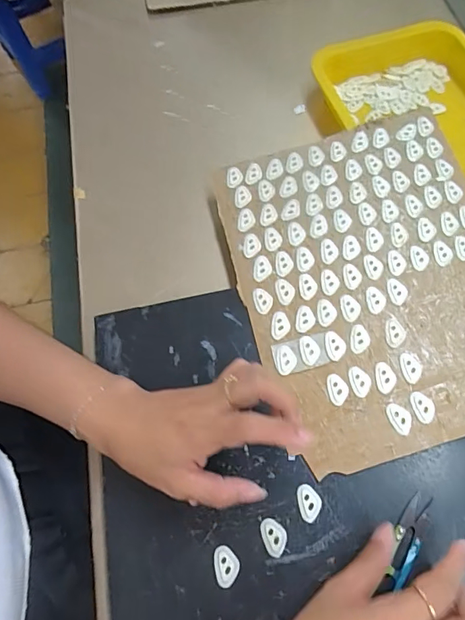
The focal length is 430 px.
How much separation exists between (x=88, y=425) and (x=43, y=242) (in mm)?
1214

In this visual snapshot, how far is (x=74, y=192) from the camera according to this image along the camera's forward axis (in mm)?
514

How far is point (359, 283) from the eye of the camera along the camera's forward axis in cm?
37.5

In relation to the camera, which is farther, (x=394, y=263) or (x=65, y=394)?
(x=394, y=263)

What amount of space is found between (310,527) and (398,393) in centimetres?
12.4

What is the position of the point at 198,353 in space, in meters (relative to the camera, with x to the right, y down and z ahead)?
(-0.025, 0.039, 0.384)

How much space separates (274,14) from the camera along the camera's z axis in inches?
25.82

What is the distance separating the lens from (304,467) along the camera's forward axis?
326 mm

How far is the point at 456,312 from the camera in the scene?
0.341 meters

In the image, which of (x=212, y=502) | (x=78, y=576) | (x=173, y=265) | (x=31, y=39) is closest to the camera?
(x=212, y=502)

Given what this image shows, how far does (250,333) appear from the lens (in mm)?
383

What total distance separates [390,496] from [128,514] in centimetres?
19.8

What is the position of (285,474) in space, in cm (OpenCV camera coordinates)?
(4.4, 13.0, 32.7)

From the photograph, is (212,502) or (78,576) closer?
(212,502)

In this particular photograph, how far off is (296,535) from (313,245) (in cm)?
24.8

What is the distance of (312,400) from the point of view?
343mm

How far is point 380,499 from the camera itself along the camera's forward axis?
305 mm

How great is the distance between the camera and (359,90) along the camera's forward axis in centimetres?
51.6

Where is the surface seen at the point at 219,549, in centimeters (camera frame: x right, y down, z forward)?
(-0.6, 17.7, 31.2)

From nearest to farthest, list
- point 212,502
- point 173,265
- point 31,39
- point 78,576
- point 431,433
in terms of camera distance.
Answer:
point 212,502 → point 431,433 → point 78,576 → point 173,265 → point 31,39

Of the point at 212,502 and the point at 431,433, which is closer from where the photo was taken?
the point at 212,502

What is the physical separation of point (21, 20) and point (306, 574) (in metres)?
1.833

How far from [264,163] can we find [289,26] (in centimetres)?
37.2
